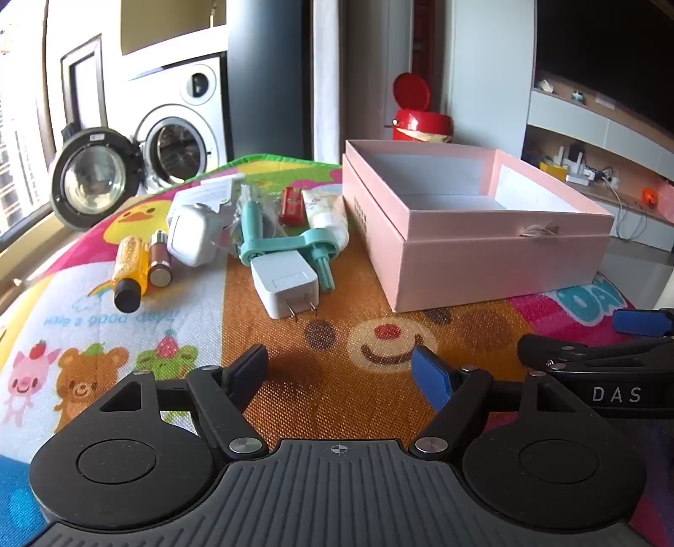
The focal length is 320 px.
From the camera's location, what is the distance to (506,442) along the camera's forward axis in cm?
5.7

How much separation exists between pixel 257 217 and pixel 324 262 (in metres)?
0.064

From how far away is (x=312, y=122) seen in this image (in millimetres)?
1128

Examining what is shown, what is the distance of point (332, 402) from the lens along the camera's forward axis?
5.73 inches

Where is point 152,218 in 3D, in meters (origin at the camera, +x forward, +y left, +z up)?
(0.316, 0.216, 0.068)

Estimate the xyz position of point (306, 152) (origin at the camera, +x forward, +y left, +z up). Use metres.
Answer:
(1.195, 0.128, 0.504)

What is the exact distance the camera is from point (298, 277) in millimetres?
193

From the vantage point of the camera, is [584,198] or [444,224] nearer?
[444,224]

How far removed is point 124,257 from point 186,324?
8.0cm

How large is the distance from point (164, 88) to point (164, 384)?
147.7 centimetres

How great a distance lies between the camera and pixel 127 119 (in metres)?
1.149

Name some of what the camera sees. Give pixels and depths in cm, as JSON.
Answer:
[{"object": "white tube", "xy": [327, 211], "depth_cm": 26.2}, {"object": "brown battery", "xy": [160, 259], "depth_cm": 21.5}, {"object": "white plug charger", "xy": [284, 284], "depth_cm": 18.7}, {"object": "white square adapter", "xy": [192, 236], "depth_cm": 21.9}, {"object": "cartoon mat", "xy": [105, 320], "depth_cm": 17.9}, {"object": "red packet", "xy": [293, 205], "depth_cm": 31.1}]

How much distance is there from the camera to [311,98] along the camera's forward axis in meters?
1.072

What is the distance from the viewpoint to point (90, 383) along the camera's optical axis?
0.444 feet

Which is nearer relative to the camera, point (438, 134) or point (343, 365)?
point (343, 365)

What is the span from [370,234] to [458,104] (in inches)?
60.38

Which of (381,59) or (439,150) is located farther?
(381,59)

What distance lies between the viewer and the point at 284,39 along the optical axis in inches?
36.39
